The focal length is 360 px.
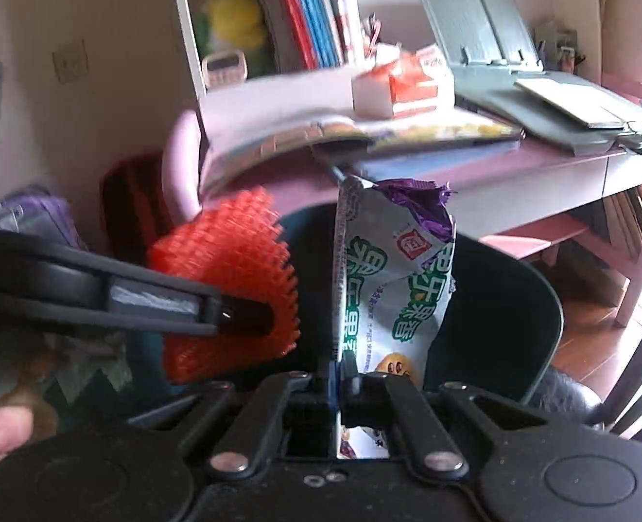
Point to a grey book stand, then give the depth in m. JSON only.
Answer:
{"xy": [501, 45], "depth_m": 0.668}

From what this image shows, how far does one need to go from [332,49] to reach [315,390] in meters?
0.61

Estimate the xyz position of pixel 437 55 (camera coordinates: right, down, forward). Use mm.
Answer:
(169, -308, 455)

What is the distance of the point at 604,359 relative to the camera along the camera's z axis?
860mm

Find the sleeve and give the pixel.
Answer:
(229, 278)

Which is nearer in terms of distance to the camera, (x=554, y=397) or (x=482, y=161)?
(x=482, y=161)

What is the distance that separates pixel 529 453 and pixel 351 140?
352 millimetres

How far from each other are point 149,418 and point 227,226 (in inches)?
4.48

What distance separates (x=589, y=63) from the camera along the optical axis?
0.74m

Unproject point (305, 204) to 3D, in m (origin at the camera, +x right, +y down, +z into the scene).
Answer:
(-0.014, -0.051, 0.322)

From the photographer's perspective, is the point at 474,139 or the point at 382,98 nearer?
the point at 474,139

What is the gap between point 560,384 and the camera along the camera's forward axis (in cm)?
41.5

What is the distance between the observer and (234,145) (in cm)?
44.9

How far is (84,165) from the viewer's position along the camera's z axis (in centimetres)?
70.3

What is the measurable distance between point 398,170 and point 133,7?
2.366 ft

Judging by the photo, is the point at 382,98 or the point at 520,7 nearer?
the point at 382,98

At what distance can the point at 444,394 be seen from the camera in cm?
8.2

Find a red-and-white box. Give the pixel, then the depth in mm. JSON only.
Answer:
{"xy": [404, 83], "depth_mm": 433}

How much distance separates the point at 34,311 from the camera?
0.07 m

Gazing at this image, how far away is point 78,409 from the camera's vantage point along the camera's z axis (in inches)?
23.31

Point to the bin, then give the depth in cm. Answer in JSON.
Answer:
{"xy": [506, 312], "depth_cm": 22.7}
